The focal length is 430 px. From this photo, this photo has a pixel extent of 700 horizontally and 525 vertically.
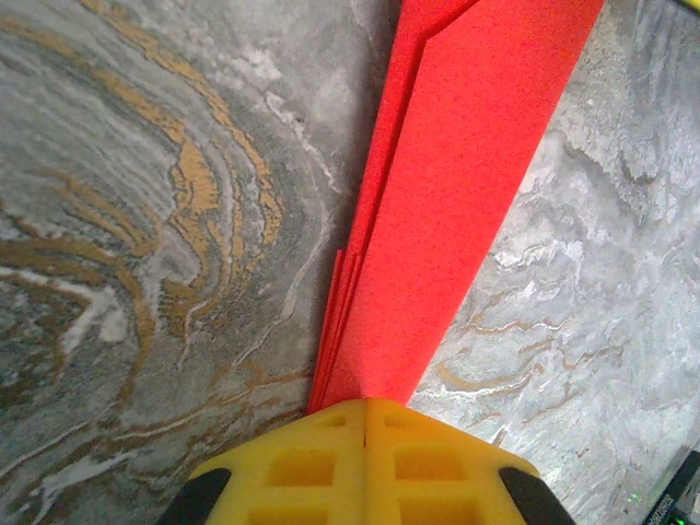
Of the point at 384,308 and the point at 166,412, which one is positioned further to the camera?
the point at 384,308

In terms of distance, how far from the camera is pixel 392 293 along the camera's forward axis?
87mm

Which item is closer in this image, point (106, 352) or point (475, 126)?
point (106, 352)

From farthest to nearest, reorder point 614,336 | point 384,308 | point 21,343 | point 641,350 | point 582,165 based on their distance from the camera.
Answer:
point 641,350, point 614,336, point 582,165, point 384,308, point 21,343

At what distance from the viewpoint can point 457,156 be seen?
0.09m

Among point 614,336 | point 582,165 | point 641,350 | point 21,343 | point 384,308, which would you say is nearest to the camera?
point 21,343

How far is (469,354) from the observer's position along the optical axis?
0.12m

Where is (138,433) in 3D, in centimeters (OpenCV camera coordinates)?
(-3.3, 2.6, 6.5)

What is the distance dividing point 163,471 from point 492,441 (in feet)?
0.34

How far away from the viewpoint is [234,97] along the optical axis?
62 millimetres

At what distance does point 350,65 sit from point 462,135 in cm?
2.7

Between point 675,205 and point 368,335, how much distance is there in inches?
7.51

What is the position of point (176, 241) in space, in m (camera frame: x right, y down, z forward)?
(-0.026, -0.003, 0.062)

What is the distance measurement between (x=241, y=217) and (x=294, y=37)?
2.9 cm

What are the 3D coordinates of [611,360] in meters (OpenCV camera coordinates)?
(0.116, 0.044, 0.192)

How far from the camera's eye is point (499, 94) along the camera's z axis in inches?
3.52

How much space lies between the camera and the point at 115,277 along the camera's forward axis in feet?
0.19

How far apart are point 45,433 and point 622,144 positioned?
0.17m

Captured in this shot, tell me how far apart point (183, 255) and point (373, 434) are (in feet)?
0.14

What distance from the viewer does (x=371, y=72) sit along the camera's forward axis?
76 millimetres

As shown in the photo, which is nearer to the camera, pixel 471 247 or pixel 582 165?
pixel 471 247

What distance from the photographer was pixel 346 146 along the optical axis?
76 millimetres

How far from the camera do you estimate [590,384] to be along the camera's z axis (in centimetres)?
18.2
